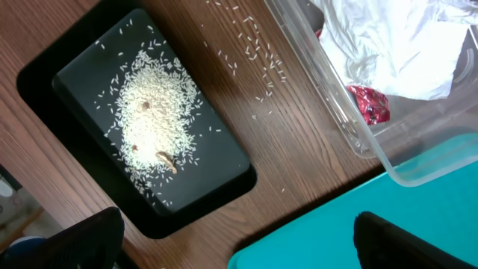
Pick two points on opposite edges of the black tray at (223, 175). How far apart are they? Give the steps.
Physical span ~ 28.2 cm
Edges: (65, 33), (217, 208)
Span in pixels = sqrt((217 - 65)**2 + (208 - 33)**2) = 232 px
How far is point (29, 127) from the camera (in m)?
0.34
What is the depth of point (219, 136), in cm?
32.8
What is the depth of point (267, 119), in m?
0.32
